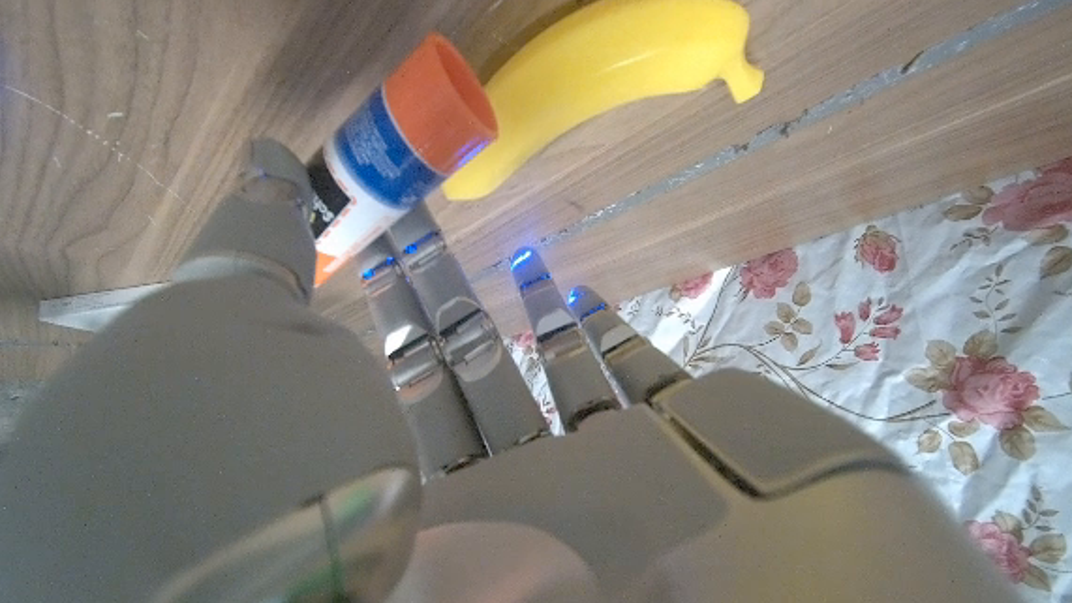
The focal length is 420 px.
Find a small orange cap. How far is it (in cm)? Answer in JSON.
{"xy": [440, 106], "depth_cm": 9.5}
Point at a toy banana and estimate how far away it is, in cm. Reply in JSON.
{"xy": [644, 44], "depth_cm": 15.6}
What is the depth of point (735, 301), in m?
0.512
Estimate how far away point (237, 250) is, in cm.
7.4
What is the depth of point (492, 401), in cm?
11.2
